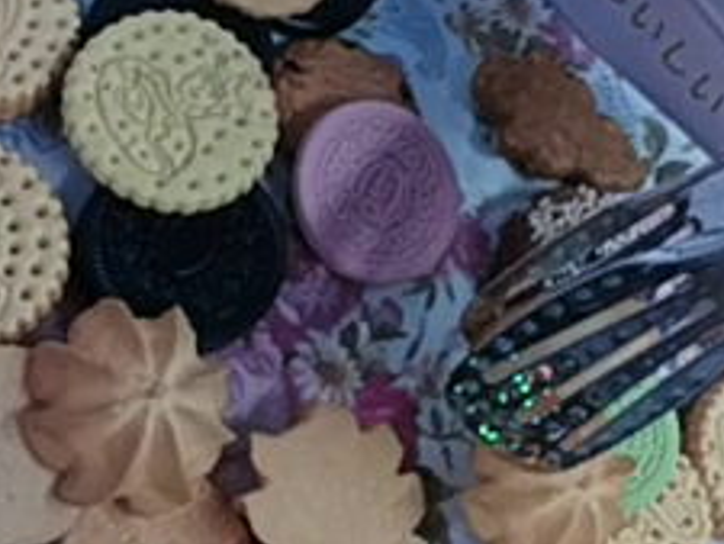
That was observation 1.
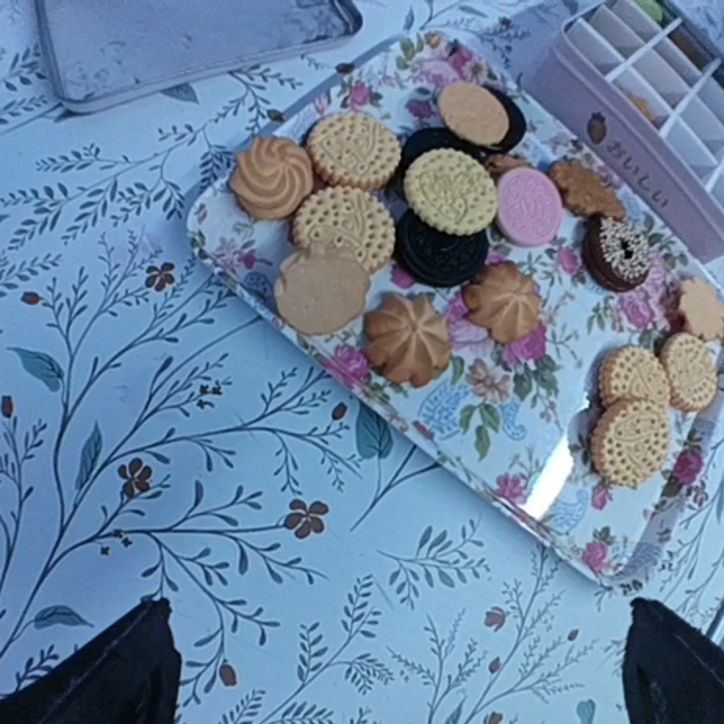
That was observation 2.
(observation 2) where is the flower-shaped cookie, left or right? right
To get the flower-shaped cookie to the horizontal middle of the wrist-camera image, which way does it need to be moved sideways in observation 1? right
